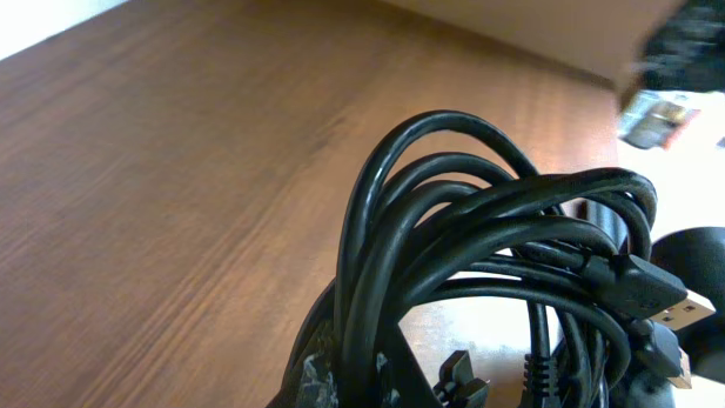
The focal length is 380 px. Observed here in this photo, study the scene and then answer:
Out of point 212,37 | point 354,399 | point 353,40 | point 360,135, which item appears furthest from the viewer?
point 353,40

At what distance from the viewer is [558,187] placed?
0.359ft

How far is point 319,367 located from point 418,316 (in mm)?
302

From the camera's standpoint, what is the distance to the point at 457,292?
111 millimetres

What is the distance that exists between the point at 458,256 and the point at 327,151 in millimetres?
390

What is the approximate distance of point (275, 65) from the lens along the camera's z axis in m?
0.569

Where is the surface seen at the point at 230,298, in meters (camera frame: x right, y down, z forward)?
(-0.117, 0.084, 0.339)

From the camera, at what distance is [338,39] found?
641 millimetres

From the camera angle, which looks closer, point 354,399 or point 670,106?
point 354,399

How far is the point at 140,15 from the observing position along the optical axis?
600 mm

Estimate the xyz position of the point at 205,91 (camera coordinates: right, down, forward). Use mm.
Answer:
(-210, -151, 510)

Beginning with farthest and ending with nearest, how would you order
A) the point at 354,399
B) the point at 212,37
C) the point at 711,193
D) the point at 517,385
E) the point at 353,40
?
the point at 711,193 → the point at 353,40 → the point at 212,37 → the point at 517,385 → the point at 354,399

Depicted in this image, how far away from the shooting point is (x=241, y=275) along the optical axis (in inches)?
13.95

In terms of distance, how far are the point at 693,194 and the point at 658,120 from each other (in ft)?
1.324

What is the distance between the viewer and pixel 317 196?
0.425 metres

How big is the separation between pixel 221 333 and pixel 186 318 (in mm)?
34

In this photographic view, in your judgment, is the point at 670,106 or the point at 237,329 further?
the point at 670,106

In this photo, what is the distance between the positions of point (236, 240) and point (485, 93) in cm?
44.5

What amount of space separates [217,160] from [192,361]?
0.222 meters

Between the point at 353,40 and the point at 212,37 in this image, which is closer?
the point at 212,37

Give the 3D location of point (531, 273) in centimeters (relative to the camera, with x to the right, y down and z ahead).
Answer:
(5.3, 2.2, 11.9)

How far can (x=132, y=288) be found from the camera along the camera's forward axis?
0.332m

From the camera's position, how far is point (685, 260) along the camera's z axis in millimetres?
244
